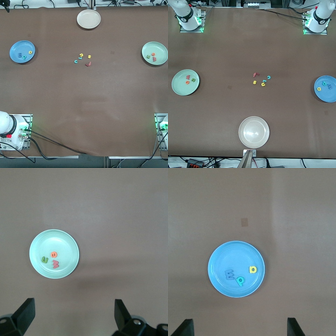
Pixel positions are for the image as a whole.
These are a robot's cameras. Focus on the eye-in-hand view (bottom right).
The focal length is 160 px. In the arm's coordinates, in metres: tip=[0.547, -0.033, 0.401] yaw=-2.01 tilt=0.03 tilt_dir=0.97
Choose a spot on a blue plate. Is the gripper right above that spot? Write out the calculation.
Blue plate: at (229, 253)
Spot straight below the gripper: (251, 269)
Gap right in the image ≈ -0.076 m
Gap up in the image ≈ 0.057 m
Image right, in the arm's axes = (cos(yaw), sin(yaw)) = (cos(-2.01), sin(-2.01)) = (-0.425, -0.905)
Image up, in the arm's axes = (-sin(yaw), cos(yaw)) = (0.905, -0.425)
Move = gap right · image right + gap up · image up = -0.076 · (-0.425, -0.905) + 0.057 · (0.905, -0.425) = (0.084, 0.045) m
New position = tip + move = (0.547, -0.033) + (0.084, 0.045) = (0.631, 0.012) m
Length of the move = √(0.084² + 0.045²) = 0.095 m
Lined up (within 0.02 m)? 0.095 ≥ 0.02, so no
